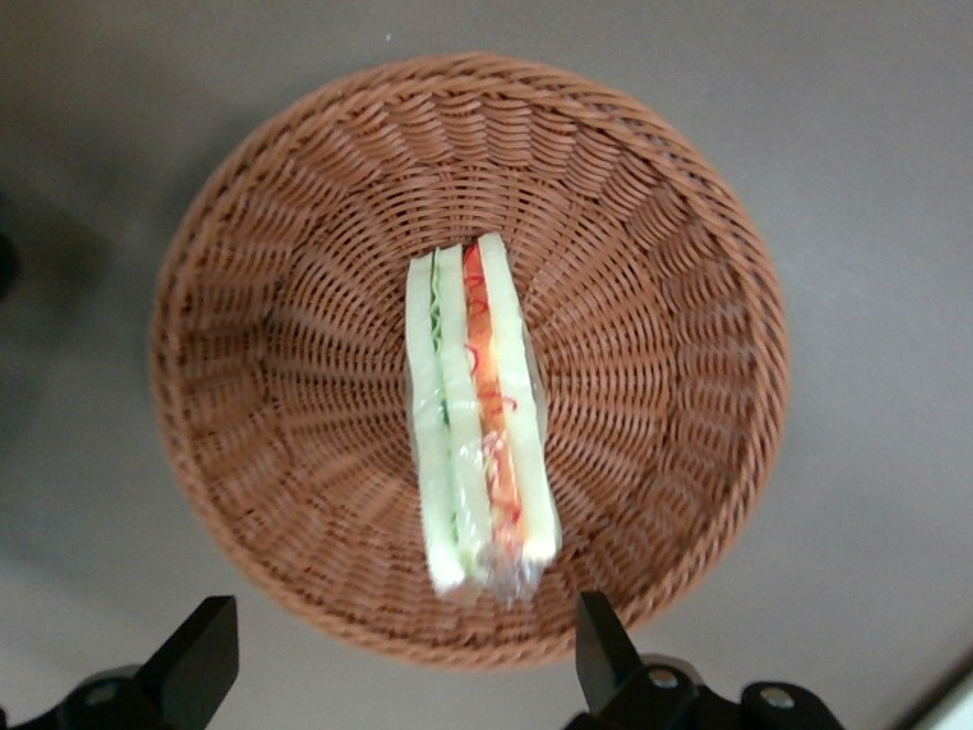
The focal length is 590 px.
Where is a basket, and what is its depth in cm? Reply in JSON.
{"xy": [306, 242], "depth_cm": 29.5}
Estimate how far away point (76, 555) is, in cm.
35.7
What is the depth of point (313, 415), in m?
0.314
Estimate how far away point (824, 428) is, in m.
0.328
